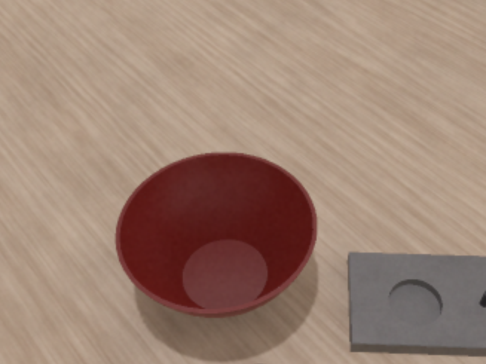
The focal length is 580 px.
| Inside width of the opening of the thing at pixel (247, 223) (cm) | 10.2 |
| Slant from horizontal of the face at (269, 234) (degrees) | 58 |
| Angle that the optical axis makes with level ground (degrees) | 48 |
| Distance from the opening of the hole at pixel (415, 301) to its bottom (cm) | 0.6 |
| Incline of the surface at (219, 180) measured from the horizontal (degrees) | 64 |
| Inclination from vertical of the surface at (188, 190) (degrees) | 27 |
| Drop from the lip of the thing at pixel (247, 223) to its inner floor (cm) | 4.9 |
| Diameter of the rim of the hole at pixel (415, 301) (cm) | 3.0 |
